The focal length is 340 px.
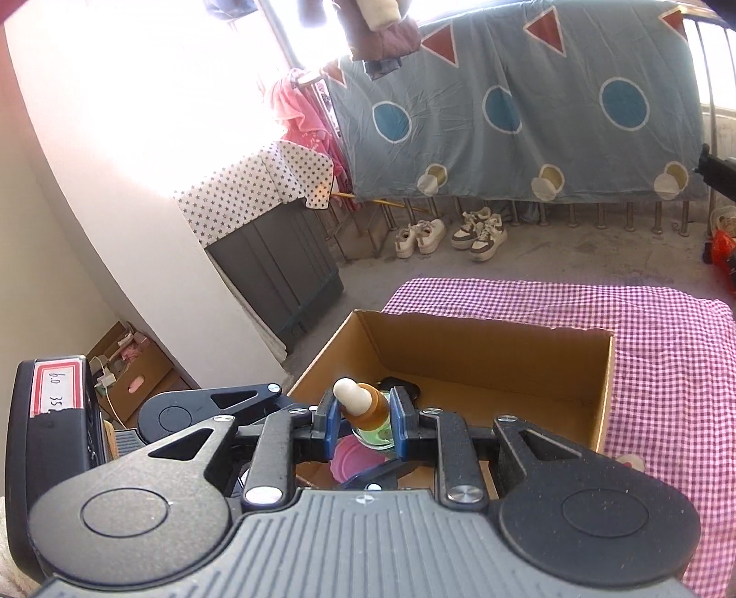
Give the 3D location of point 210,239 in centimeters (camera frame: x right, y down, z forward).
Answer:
(-49.9, -19.3, 100.2)

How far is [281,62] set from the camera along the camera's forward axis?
165.6cm

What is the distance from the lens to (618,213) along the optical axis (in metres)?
1.177

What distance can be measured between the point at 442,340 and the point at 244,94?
197.6cm

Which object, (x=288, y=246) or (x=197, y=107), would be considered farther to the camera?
(x=197, y=107)

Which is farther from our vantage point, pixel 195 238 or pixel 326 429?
pixel 195 238

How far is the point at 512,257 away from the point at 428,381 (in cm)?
109.7

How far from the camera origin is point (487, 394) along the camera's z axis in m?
0.370

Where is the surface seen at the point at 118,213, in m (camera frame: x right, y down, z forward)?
(-0.655, -0.235, 0.714)

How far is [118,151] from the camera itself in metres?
0.689

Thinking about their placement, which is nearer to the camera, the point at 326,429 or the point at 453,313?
the point at 326,429

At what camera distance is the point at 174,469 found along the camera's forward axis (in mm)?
58

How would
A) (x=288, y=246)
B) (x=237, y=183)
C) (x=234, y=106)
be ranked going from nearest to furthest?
(x=237, y=183)
(x=288, y=246)
(x=234, y=106)

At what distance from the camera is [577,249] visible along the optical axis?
47.98 inches

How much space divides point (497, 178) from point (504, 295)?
1.078 meters

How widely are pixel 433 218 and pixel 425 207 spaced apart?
7.0 cm

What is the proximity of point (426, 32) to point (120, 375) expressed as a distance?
167.8cm

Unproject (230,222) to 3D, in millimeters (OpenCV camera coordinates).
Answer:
(-449, -255, 1052)

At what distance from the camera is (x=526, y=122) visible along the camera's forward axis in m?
1.139

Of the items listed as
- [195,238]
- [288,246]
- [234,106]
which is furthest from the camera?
[234,106]

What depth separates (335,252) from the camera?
1.830 m

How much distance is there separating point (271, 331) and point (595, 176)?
143.0 centimetres

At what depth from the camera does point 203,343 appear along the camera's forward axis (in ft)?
3.141
